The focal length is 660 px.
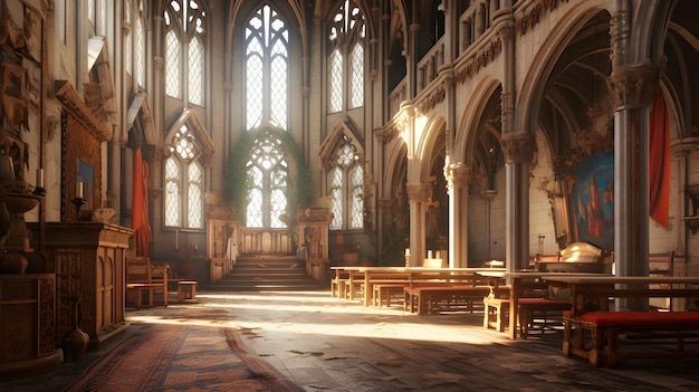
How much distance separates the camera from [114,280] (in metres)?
8.27

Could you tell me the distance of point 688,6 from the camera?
1173 centimetres

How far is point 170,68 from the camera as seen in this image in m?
23.2

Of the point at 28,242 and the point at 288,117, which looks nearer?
the point at 28,242

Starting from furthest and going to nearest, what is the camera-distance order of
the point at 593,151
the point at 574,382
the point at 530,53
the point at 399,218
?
the point at 399,218
the point at 593,151
the point at 530,53
the point at 574,382

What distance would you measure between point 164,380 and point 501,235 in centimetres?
1704

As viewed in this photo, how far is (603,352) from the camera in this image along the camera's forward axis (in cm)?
613

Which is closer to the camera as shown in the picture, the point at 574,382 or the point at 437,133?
the point at 574,382

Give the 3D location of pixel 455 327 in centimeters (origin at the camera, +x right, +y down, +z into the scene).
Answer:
(150, 187, 941)

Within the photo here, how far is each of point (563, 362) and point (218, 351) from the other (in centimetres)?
346

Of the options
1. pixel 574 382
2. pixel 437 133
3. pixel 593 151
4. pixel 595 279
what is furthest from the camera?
pixel 437 133

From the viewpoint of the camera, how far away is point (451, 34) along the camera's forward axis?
1589 cm

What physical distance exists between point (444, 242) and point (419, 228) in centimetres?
378

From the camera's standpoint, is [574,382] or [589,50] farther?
[589,50]

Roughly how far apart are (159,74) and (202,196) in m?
4.65

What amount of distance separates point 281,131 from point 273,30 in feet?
13.5

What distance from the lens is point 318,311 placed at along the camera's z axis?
12406 millimetres

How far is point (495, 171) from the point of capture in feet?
71.7

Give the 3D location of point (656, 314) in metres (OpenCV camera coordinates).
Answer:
(2.89, 1.11, 6.26)

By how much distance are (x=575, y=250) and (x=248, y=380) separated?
1181cm

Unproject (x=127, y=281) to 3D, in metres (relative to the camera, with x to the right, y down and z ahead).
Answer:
(-4.65, 1.81, 13.95)

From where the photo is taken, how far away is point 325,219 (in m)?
21.5

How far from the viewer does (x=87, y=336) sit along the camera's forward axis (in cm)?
646
